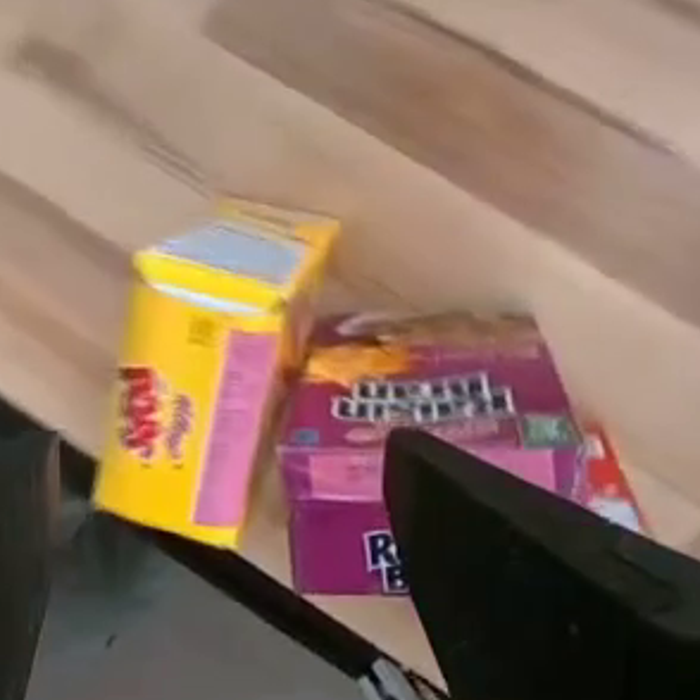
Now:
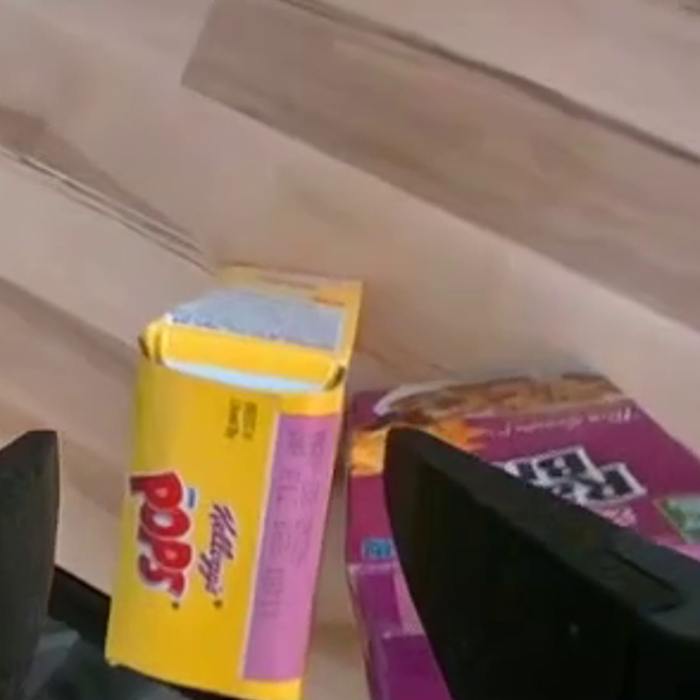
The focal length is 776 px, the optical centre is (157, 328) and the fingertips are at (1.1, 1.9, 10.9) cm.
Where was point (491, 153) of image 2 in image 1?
[465, 117]
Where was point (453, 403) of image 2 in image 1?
[403, 331]
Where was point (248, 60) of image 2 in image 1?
[258, 16]
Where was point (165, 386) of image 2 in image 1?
[147, 302]
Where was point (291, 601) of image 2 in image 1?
[233, 468]
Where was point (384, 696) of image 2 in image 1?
[297, 545]
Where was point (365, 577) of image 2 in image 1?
[289, 455]
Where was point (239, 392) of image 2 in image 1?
[202, 311]
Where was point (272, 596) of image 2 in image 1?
[218, 464]
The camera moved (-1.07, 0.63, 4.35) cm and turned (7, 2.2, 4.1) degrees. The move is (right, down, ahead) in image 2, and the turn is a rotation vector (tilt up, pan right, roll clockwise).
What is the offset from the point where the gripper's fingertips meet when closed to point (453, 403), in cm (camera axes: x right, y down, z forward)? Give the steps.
Same point in image 1: (403, 331)
Lens distortion: small
With the camera's turn undone = (403, 331) rotated by (-7, -2.2, -4.1) degrees = (375, 409)
Shift in x = 375 - 453 = -78 px
Pixels from centre = 375 - 157 = 218 px
Depth = (focal length · move right - pixels from centre · move ahead) / shift = (776 · (-1.07) - 218 · 4.35) / (-78) = (-830.32 - 948.3) / (-78) = -1778.62 / (-78) = 22.8 cm
Right of the camera = (x - centre x) · depth / focal length = (453 - 157) · 22.8 / 776 = 8.7 cm
Down from the camera = (y - centre y) · depth / focal length = (403 - 328) · 22.8 / 776 = 2.2 cm
Offset = (right, down, depth) - fingertips = (8.7, 2.2, 22.8) - (1.1, 1.9, 10.9) = (7.6, 0.3, 11.9) cm
Would closing now pinch that exact spot? no
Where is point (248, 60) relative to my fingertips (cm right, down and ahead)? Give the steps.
Same point in image 1: (258, 16)
Lens distortion: small
With the camera's turn undone = (258, 16) rotated by (-7, -2.2, -4.1) degrees = (206, 117)
Shift in y = 117 - 60 = 57 px
Pixels from centre = 117 - 328 = -211 px
Depth = (focal length · move down - pixels from centre · move ahead) / shift = (776 · 0.63 - (-211) · 4.35) / 57 = (488.88 - (-917.85)) / 57 = 1406.73 / 57 = 24.7 cm
Right of the camera = (x - centre x) · depth / focal length = (248 - 157) · 24.7 / 776 = 2.9 cm
Down from the camera = (y - centre y) · depth / focal length = (60 - 328) · 24.7 / 776 = -8.5 cm
Offset = (right, down, depth) - fingertips = (2.9, -8.5, 24.7) - (1.1, 1.9, 10.9) = (1.8, -10.4, 13.8) cm
Would closing now pinch that exact spot? no
